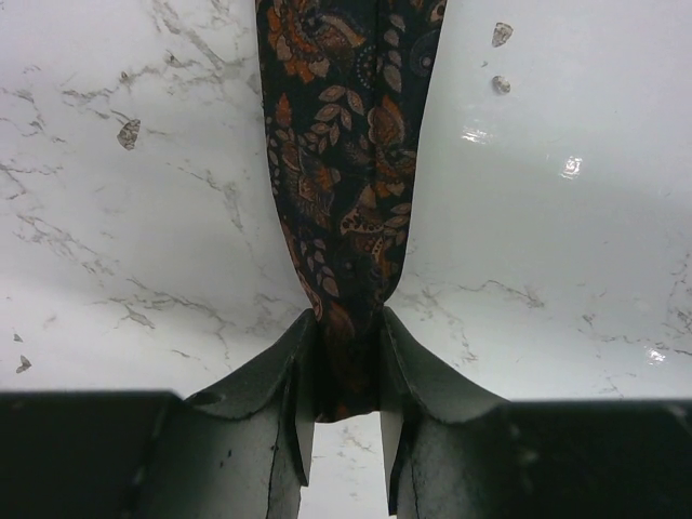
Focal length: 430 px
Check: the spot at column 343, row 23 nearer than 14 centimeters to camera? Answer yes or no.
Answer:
yes
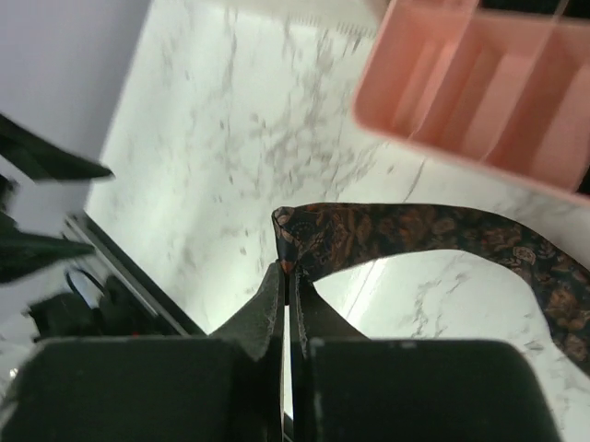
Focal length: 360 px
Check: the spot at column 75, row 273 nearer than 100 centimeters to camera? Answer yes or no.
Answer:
yes
